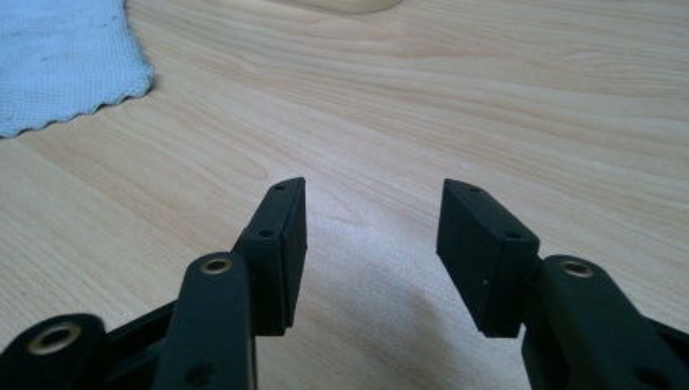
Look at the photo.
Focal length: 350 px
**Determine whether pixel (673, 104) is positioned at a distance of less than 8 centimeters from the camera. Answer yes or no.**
no

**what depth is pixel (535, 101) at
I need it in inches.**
7 inches

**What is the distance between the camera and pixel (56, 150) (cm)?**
18 centimeters

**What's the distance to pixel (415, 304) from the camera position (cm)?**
12 centimeters

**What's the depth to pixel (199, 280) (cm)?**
6 centimeters

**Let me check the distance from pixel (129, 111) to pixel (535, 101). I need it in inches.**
8 inches

